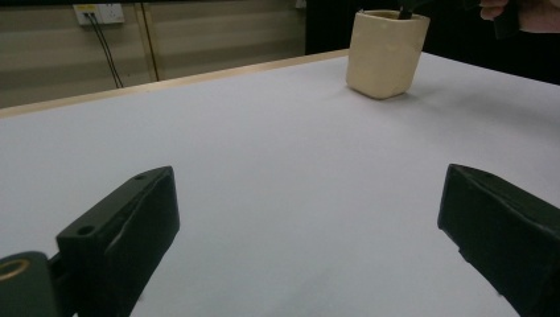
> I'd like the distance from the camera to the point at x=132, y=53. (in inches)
52in.
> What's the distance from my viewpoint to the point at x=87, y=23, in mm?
Close to 1147mm.
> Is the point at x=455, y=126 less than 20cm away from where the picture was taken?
no
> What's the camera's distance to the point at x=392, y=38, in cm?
Approximately 37cm.
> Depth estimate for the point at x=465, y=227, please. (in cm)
Its depth is about 8cm.
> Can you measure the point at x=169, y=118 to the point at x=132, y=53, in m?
Looks like 1.19m.
